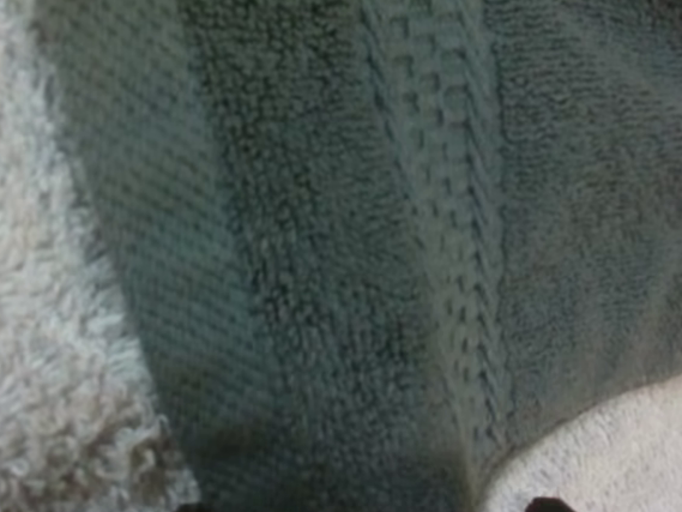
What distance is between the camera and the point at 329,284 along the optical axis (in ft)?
0.327

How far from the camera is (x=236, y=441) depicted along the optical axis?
3.75 inches

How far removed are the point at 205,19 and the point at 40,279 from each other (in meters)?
0.037

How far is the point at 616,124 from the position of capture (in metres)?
0.138

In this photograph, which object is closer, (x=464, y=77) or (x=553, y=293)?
(x=464, y=77)

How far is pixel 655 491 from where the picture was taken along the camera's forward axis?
0.201 m

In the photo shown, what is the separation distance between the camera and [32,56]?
0.084m

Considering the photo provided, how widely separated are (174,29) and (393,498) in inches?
2.97

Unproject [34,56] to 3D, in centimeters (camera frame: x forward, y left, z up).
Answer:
(8.3, 3.4, 2.2)

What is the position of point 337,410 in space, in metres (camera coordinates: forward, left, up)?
(0.102, 0.001, -0.022)

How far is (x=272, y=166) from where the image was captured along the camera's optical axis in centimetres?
9.5

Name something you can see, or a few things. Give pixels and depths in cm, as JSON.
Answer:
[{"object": "towel", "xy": [342, 269], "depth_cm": 10.1}]

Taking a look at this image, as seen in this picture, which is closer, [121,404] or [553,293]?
[121,404]

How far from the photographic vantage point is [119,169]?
0.277ft

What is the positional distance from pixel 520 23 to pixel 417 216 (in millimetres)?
37

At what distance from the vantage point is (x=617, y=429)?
0.591 feet

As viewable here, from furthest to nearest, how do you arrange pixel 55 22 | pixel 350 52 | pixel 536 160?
pixel 536 160
pixel 350 52
pixel 55 22
